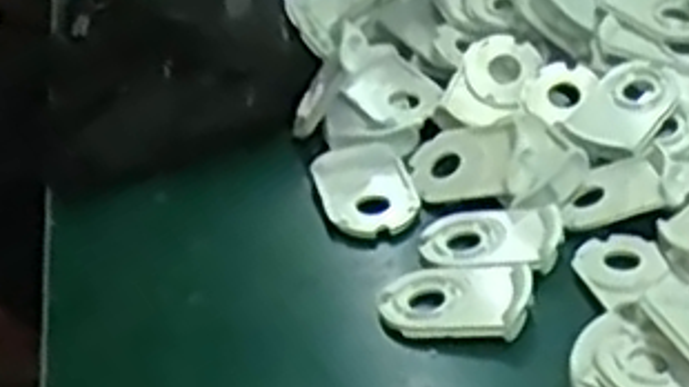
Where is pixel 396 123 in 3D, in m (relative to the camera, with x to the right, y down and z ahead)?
(0.036, -0.048, 0.860)

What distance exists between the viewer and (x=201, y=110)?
0.895 meters

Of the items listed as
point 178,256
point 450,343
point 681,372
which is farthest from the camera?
point 178,256

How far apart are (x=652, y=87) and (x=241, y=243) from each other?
292 millimetres

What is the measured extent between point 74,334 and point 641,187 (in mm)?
346

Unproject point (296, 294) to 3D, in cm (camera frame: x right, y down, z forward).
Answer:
(-2.7, 5.8, 72.6)

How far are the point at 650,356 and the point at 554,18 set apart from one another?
31.5cm

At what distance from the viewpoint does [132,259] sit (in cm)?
75.9

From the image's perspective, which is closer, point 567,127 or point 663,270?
point 663,270

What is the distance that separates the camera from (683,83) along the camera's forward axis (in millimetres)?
827

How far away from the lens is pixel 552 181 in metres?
0.780

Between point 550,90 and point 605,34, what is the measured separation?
6.2 cm

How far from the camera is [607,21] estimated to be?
891mm

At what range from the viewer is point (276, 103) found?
904 millimetres

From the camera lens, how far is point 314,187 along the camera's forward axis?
0.823m

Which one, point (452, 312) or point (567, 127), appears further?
point (567, 127)

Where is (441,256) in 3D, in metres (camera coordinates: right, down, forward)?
(0.058, 0.038, 0.754)

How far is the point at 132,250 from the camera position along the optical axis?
2.530 feet

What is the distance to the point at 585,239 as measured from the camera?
2.466ft

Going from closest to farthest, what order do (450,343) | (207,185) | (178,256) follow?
(450,343) → (178,256) → (207,185)

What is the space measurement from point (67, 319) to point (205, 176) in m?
0.178

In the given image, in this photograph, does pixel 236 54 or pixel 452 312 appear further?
pixel 236 54

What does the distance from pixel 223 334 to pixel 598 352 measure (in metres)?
0.205
